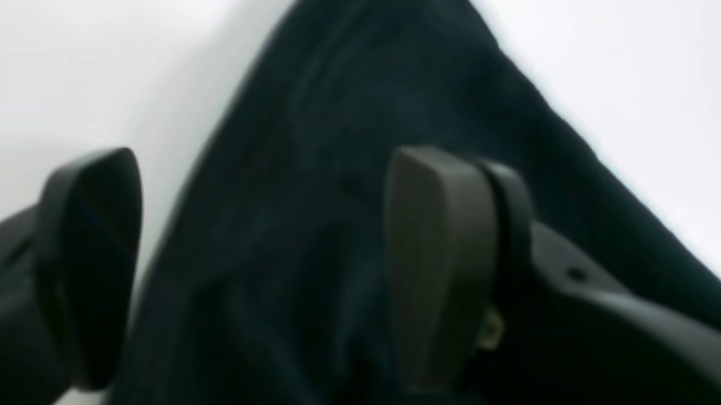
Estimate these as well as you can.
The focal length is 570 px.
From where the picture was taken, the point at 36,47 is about 13.5 centimetres away.
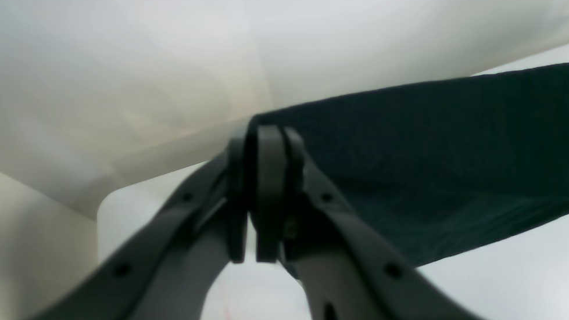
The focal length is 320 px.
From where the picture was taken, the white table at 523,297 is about 47.8 centimetres away.
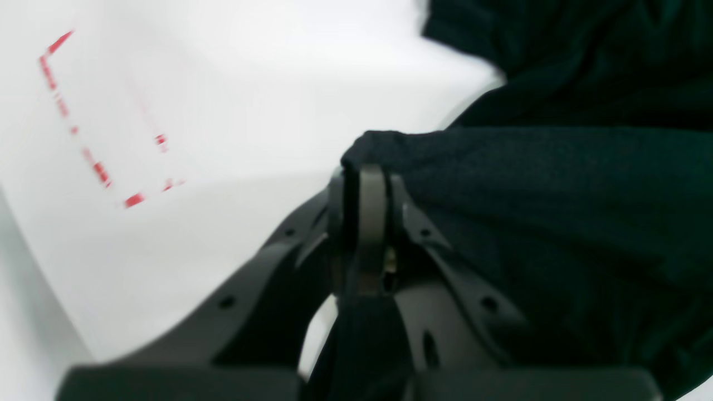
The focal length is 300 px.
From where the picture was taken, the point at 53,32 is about 25.9 centimetres away.
